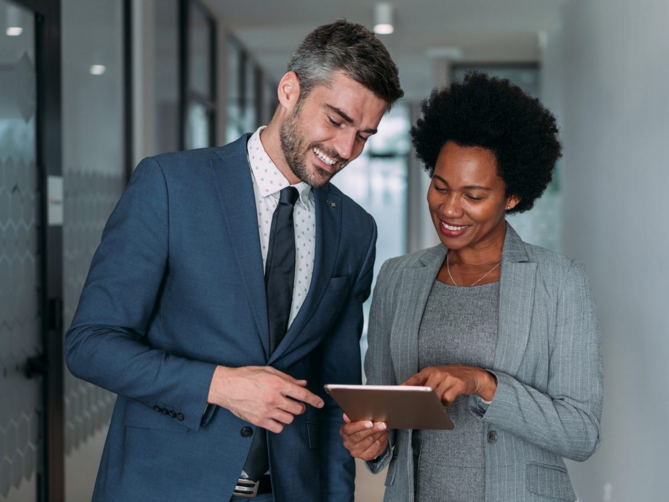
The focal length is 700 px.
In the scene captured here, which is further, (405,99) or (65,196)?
(405,99)

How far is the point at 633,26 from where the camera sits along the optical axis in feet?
9.51

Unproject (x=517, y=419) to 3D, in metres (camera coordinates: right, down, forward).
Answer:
(0.39, 0.36, 1.51)

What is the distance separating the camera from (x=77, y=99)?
3262 millimetres

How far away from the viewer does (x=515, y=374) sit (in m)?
1.61

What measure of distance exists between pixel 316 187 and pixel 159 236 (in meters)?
0.37

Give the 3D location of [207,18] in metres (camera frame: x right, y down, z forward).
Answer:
(-1.09, -1.99, 5.99)

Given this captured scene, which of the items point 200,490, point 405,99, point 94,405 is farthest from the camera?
point 405,99

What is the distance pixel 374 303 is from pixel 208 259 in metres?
0.67

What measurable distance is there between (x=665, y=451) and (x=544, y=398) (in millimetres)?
1057

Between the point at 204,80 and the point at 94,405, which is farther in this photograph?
the point at 204,80

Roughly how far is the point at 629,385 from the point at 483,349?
4.70 ft

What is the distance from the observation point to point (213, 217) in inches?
56.1

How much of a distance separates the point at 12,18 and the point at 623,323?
2.70 metres

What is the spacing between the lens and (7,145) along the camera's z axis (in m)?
2.57

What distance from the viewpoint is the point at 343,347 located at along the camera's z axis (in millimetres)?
1719

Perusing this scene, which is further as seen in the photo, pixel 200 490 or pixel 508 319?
pixel 508 319

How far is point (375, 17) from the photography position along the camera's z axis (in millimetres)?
5909

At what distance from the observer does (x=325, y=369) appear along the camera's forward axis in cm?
172

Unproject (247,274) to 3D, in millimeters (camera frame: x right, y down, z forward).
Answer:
(-174, 47, 1400)

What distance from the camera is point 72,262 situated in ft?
10.5

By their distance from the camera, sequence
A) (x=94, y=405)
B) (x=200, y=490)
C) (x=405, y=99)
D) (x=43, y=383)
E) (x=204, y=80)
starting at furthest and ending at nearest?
(x=405, y=99) → (x=204, y=80) → (x=94, y=405) → (x=43, y=383) → (x=200, y=490)

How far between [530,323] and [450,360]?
0.71ft
